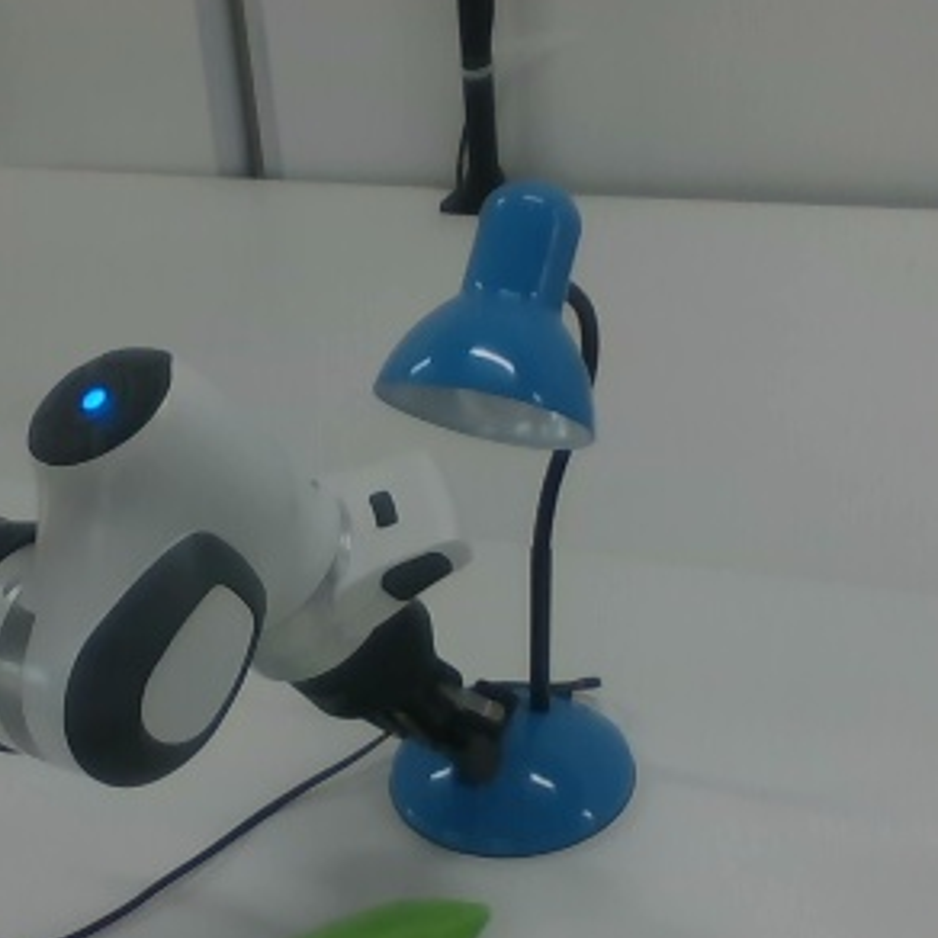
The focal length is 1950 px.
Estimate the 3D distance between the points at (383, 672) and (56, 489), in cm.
20.6
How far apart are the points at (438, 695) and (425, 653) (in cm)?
2.4
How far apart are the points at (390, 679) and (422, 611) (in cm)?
4.0
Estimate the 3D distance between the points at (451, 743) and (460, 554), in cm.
15.6
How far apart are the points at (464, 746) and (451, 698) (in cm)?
6.4
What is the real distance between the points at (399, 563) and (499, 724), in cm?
12.3
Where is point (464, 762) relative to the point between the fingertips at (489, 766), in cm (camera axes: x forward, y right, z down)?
-2.7, -1.7, -0.4
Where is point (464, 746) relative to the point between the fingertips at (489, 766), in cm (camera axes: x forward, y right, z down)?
-4.4, -1.9, -1.4
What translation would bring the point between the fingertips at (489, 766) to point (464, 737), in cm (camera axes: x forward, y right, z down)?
-4.8, -1.9, -1.9
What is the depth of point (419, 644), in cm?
93.5
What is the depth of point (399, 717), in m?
0.971
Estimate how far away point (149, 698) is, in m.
0.791
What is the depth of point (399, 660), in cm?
92.7
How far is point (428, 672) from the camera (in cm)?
94.3
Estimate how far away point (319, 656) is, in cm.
89.2
